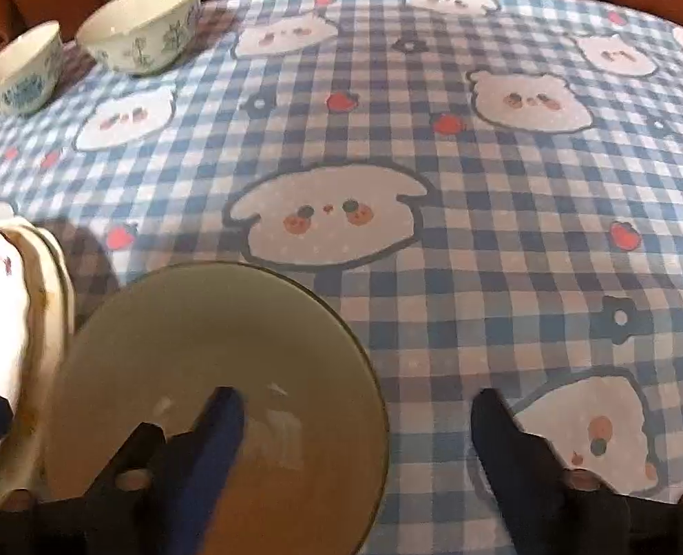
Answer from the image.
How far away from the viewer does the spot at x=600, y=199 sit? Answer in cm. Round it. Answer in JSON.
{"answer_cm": 24}
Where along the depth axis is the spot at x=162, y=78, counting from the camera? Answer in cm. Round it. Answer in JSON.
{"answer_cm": 35}
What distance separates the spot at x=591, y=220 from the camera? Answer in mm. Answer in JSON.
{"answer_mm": 236}
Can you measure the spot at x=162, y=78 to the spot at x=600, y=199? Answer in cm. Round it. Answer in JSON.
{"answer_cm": 38}
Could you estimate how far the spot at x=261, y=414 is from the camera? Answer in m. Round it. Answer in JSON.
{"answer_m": 0.15}
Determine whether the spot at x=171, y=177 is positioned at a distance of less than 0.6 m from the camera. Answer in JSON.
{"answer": true}
